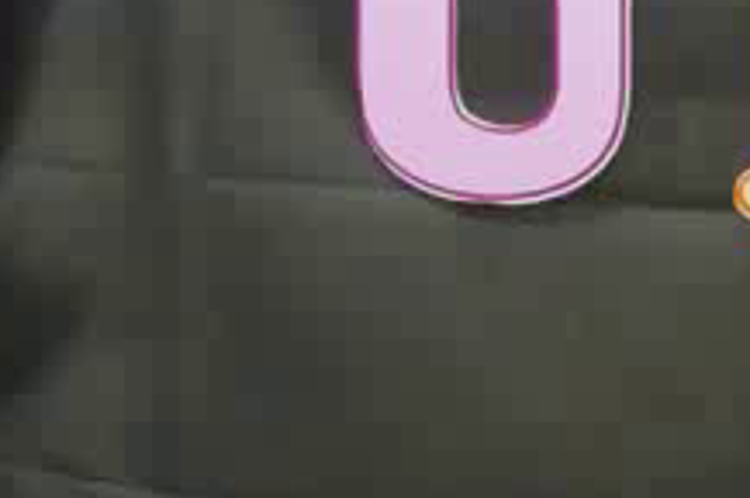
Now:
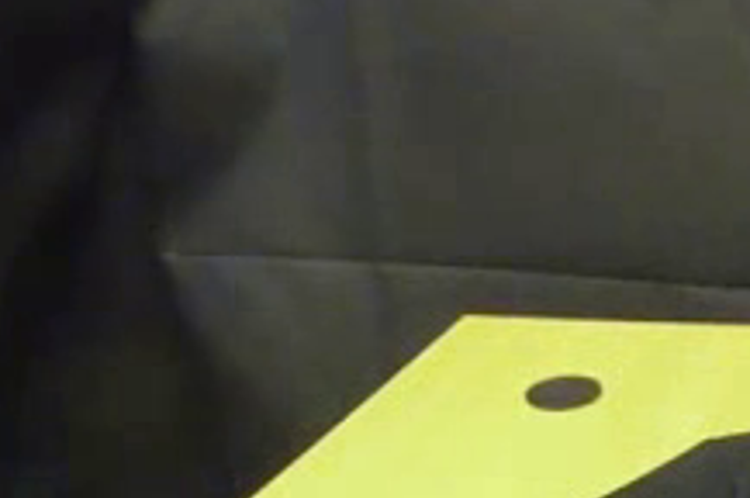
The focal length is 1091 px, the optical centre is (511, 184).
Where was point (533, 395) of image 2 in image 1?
out of view
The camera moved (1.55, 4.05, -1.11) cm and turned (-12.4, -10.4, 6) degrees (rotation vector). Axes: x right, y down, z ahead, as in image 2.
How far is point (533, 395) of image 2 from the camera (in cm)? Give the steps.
Same point in image 1: out of view, so can't triangulate
Depth ≈ 54.2 cm
